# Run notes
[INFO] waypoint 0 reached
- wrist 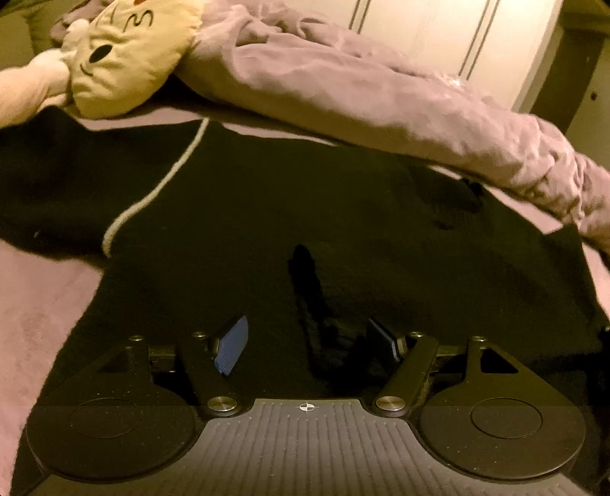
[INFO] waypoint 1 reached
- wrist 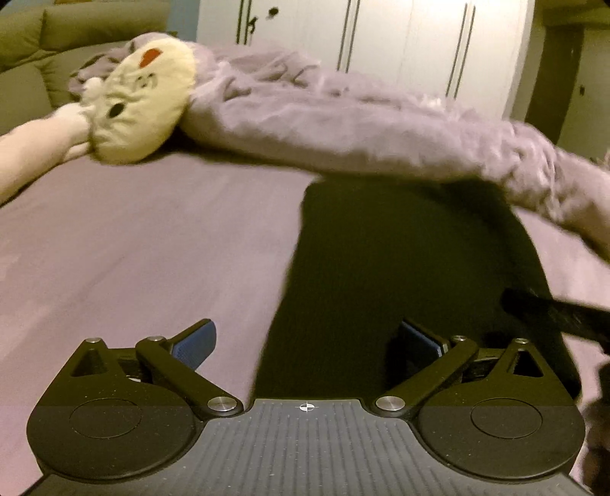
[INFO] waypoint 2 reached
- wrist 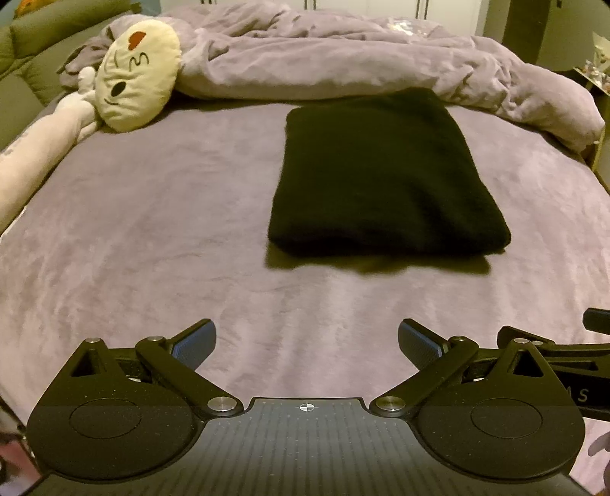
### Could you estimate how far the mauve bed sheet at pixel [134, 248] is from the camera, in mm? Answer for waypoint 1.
276

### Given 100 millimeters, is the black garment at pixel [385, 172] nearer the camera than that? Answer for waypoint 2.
No

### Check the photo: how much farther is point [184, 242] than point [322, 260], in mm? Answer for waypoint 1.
84

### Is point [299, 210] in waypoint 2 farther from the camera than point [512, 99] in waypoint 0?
No

